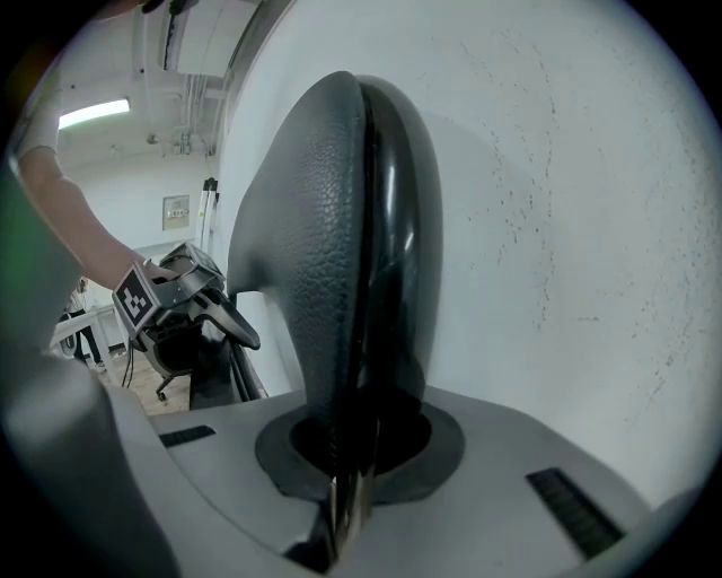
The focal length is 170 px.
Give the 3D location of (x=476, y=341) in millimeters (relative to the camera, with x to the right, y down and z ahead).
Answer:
(65, 30, 85)

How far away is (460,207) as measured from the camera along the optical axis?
0.279 feet

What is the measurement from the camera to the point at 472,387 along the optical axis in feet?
0.29

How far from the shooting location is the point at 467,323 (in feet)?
0.29

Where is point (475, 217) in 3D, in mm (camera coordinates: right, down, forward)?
(58, -37, 75)

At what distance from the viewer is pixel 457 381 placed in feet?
0.32

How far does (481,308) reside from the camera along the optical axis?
82 mm

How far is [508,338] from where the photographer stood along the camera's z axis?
0.239ft

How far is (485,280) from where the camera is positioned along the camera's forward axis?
78mm

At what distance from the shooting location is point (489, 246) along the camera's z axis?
2.90 inches

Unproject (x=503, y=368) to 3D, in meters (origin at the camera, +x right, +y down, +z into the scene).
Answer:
(0.079, 0.045, 0.075)

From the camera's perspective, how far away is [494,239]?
0.233 ft
